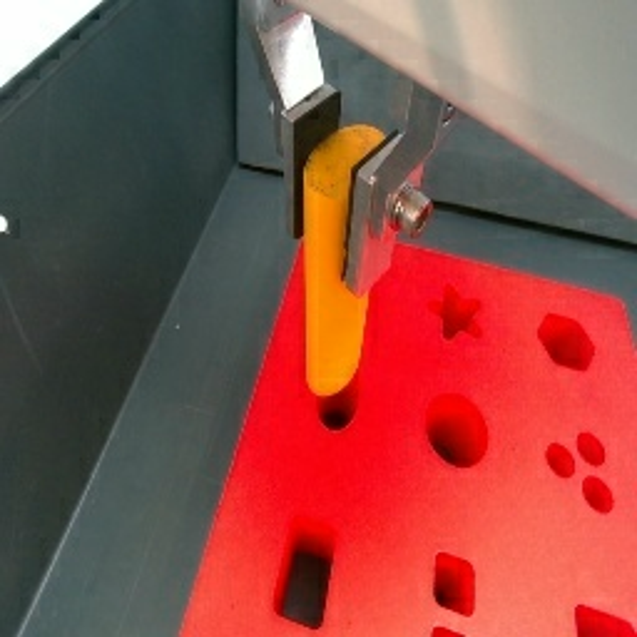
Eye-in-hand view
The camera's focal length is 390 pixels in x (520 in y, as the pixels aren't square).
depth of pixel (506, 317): 260 mm
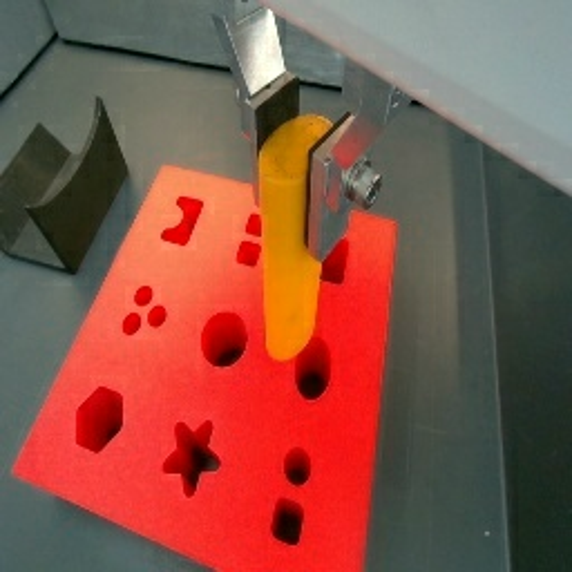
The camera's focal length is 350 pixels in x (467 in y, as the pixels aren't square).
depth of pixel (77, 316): 335 mm
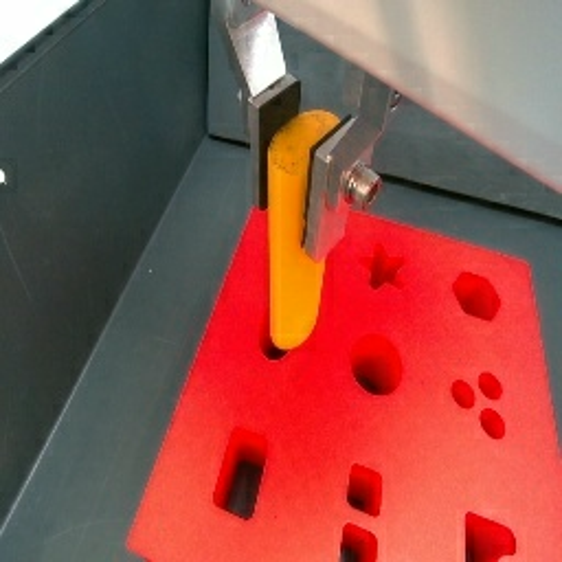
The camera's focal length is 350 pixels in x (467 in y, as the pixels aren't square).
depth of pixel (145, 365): 283 mm
